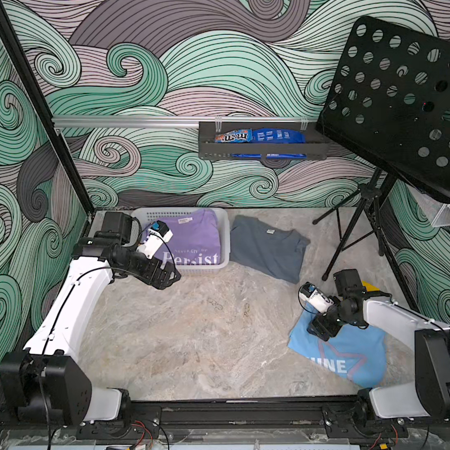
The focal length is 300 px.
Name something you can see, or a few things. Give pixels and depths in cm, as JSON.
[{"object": "black perforated music stand", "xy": [413, 104], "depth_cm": 66.4}, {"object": "black vertical frame post", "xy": [9, 29], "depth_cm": 76.7}, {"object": "blue candy packet", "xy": [271, 135], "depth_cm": 93.7}]
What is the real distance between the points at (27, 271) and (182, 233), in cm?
49.5
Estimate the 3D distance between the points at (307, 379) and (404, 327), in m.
0.378
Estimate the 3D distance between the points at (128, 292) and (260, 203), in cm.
63.5
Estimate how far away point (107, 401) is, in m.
0.597
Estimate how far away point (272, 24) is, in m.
0.782
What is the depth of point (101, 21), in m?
0.777
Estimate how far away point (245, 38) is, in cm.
79.7
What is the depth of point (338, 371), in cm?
82.0
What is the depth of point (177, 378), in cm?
82.1
